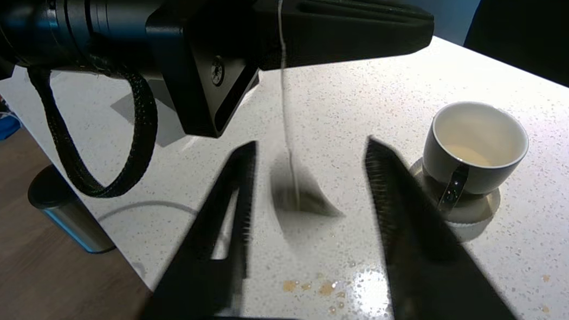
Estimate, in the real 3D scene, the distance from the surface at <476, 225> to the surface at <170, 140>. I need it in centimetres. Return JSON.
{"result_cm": 40.9}
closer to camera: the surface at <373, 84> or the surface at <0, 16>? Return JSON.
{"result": "surface at <0, 16>"}
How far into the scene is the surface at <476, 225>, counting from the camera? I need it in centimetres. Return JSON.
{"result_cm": 38.1}
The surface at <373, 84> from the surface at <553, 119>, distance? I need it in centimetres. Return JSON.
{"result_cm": 24.3}
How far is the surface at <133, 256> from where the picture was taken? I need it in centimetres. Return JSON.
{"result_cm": 39.5}
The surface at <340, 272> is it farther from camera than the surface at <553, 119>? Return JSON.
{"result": false}
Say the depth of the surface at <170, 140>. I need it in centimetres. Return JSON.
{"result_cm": 50.6}
